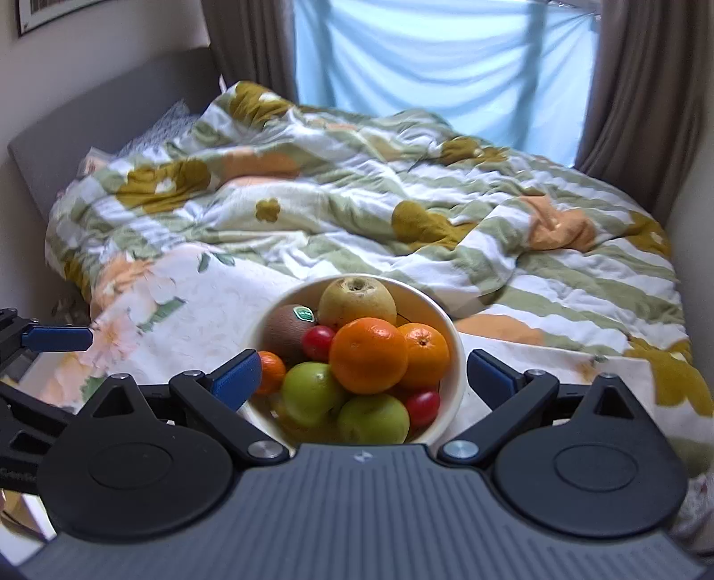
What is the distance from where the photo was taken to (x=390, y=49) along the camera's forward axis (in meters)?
1.195

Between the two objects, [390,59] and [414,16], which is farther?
[390,59]

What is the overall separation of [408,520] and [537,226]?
781 mm

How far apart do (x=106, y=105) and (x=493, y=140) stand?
5.320 feet

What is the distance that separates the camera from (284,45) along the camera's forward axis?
3.847 feet

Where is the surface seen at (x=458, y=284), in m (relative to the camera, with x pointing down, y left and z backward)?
(0.017, -0.164, -0.543)

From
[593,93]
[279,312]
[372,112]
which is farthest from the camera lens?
[372,112]

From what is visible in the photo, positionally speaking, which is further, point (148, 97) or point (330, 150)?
point (148, 97)

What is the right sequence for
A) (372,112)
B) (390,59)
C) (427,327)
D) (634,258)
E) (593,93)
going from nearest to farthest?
1. (427,327)
2. (634,258)
3. (593,93)
4. (390,59)
5. (372,112)

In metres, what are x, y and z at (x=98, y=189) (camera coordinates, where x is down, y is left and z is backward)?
(-0.260, 0.807, -0.764)

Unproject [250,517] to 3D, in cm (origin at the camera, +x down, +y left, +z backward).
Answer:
(3.7, 1.7, -3.9)

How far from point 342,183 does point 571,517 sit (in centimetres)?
86.4

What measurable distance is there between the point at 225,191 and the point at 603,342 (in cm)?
93.0

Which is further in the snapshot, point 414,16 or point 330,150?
point 414,16

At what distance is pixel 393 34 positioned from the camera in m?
1.140

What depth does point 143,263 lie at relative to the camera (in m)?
0.712

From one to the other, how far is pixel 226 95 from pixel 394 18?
76.0 centimetres

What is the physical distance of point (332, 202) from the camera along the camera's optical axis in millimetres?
758

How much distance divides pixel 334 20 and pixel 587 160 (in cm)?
123.0

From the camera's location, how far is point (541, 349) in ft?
1.044

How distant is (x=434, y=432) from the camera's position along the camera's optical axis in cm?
22.7

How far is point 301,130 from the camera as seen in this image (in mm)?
879

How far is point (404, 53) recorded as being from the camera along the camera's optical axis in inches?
46.70
